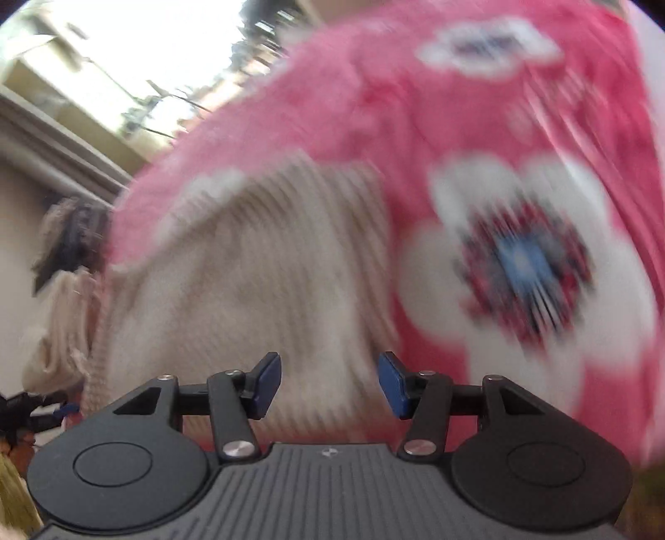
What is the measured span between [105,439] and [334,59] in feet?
2.407

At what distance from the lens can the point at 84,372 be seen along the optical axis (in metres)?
0.468

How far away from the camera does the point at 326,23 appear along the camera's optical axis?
49.20 inches

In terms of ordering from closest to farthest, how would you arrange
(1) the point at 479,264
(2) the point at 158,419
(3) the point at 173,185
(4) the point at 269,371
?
1. (2) the point at 158,419
2. (4) the point at 269,371
3. (1) the point at 479,264
4. (3) the point at 173,185

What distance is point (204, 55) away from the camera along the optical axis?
2.332 metres

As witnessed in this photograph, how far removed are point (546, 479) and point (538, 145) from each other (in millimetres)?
331

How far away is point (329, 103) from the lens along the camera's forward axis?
1.541ft

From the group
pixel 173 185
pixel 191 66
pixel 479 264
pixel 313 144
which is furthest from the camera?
pixel 191 66

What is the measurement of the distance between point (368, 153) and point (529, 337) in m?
0.282

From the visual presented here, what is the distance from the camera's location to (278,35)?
156.2 centimetres

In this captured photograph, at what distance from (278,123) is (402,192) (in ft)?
1.131

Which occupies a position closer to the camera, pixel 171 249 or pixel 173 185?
pixel 171 249

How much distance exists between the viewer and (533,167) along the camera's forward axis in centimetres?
24.6

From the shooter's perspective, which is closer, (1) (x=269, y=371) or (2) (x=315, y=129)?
(1) (x=269, y=371)

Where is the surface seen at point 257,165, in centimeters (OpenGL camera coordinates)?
(-12.6, 20.6, -48.6)

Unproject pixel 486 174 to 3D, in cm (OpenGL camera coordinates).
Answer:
(15.5, 11.3, -27.1)

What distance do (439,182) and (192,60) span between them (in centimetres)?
337.7

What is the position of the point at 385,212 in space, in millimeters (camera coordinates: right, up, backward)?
(52, 74, -299)

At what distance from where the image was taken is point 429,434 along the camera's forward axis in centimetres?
6.2

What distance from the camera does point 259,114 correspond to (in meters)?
0.584

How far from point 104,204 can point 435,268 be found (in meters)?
0.963

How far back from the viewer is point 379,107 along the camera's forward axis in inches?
15.70

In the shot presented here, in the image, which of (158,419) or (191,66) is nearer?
(158,419)
